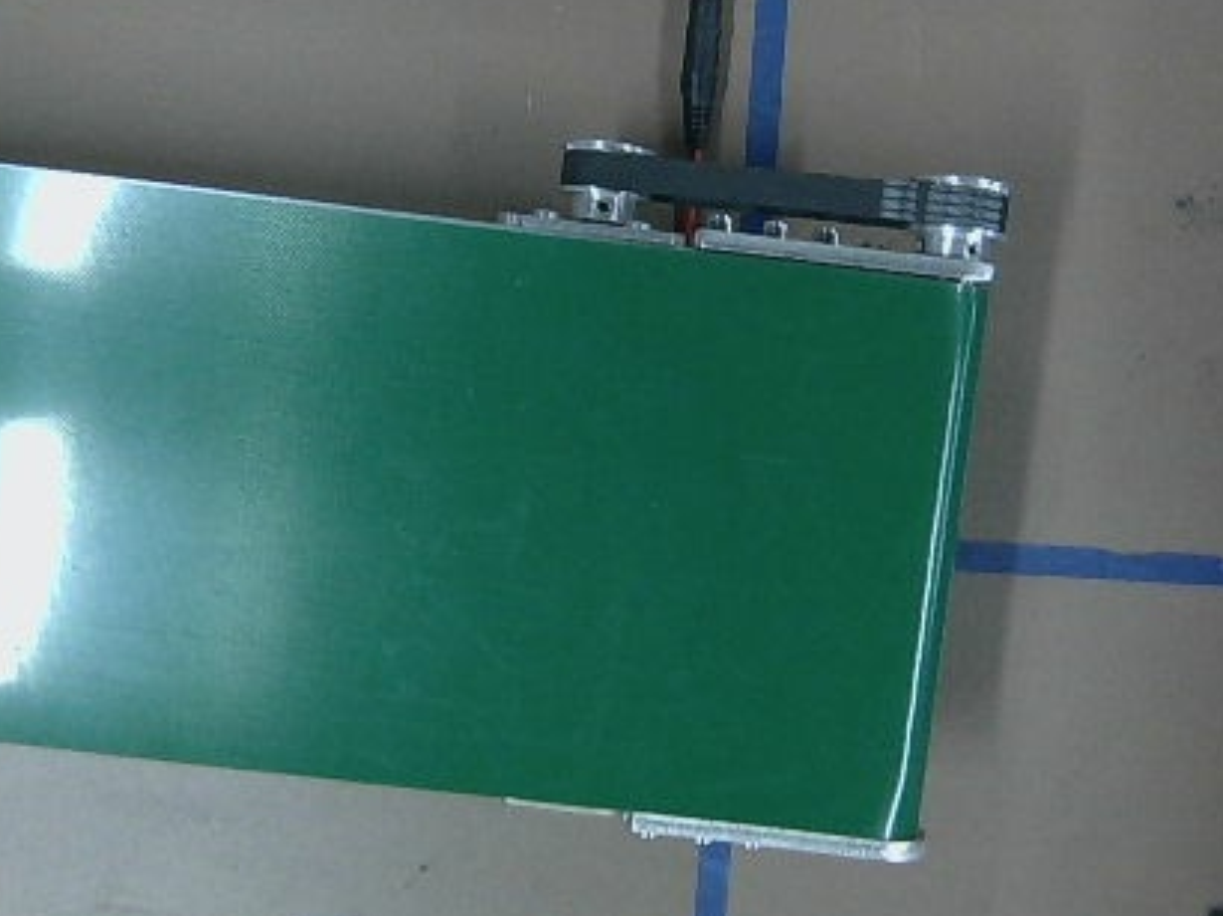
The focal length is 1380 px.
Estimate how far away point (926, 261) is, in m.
0.360
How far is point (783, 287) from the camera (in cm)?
36.2
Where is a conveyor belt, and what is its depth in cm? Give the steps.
Pixel: (314, 526)
Edge pixels: (303, 772), (356, 211)
Size in the image = √((356 − 303)² + (772 − 211)²) = 563 px
Actual size ≈ 15.1 cm
Distance from the camera = focal length × actual size ÷ size in the image = 1380 × 15.1 ÷ 563 = 37.0 cm
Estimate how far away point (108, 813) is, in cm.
43.9
